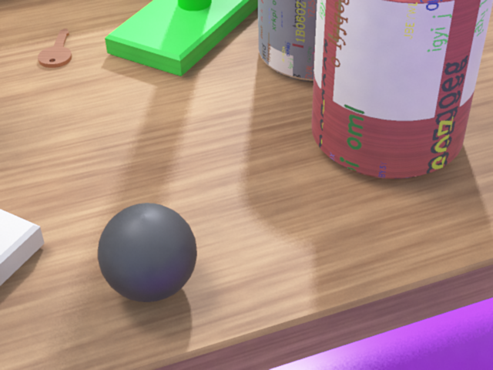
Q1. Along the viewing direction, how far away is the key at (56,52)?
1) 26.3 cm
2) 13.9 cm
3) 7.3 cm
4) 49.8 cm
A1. 4

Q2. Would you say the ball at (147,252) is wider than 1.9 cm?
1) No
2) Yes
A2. 2

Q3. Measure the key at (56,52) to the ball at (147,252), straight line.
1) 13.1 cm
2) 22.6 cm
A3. 2

